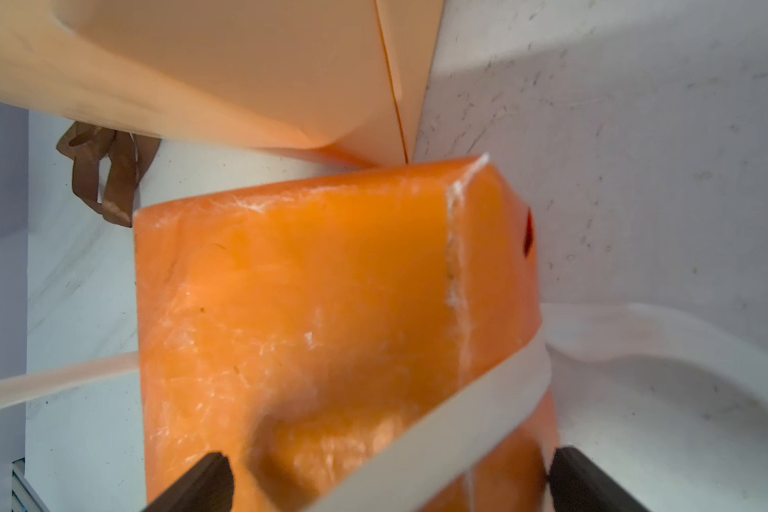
**Could you work out the full three-part move from my fingertips to the pale peach gift box at (x=223, y=57)? A rough figure will do.**
left by 1 inch; up by 4 inches; forward by 1 inch

**Check whether the orange box at (x=301, y=304) sits less than 0.8 inches away from the jaw tips.**
no

